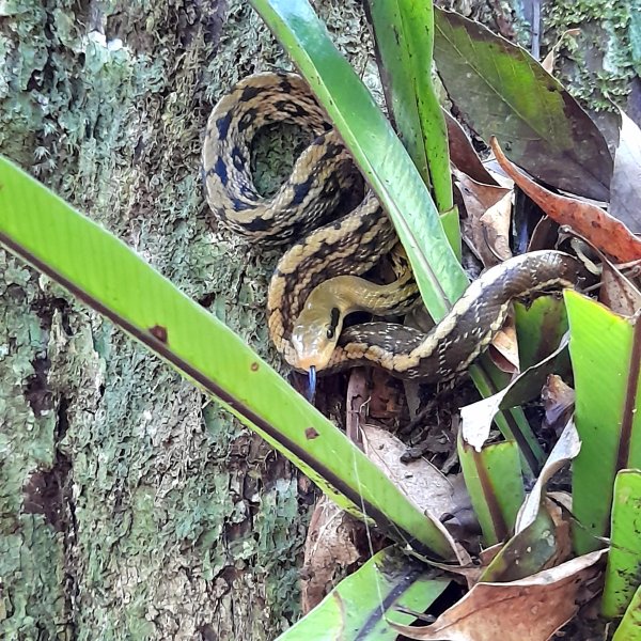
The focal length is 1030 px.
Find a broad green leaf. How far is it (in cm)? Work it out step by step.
Position in the image: (519, 106)
Endpoints: (434, 16), (609, 191)
Size in pixels = sqrt((609 - 434)^2 + (191 - 16)^2) = 247 px
True size ≈ 15.9 cm
Depth = focal length * true size / size in pixels = 1030 * 15.9 / 247 = 66.3 cm
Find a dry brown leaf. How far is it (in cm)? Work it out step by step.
Position in the image: (517, 606)
Endpoints: (406, 636), (596, 576)
Size in pixels = sqrt((596 - 406)^2 + (636 - 576)^2) = 199 px
True size ≈ 9.7 cm
Depth = focal length * true size / size in pixels = 1030 * 9.7 / 199 = 50.2 cm
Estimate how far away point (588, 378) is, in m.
0.51
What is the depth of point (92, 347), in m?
0.72
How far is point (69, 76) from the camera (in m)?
0.75
